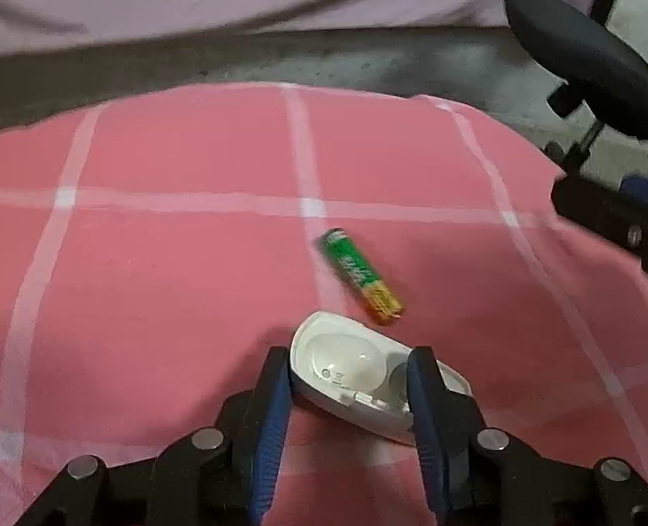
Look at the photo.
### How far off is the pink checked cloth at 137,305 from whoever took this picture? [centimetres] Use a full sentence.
Measured from the camera, the pink checked cloth at 137,305 is 12.3 cm away.

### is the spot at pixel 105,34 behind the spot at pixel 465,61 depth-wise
nope

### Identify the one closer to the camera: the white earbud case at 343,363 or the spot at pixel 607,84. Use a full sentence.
Of the spot at pixel 607,84 and the white earbud case at 343,363, the one nearer the lens is the white earbud case at 343,363.

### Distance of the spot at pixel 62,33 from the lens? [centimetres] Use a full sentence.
In this image, the depth of the spot at pixel 62,33 is roughly 63.5 cm.

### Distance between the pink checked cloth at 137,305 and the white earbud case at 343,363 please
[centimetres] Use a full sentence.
From the pink checked cloth at 137,305 to the white earbud case at 343,363 it is 6.6 cm.

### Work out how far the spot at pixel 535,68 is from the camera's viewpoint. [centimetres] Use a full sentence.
The range from the camera to the spot at pixel 535,68 is 104.6 cm.

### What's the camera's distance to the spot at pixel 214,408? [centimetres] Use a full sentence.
The camera is separated from the spot at pixel 214,408 by 10.8 cm.

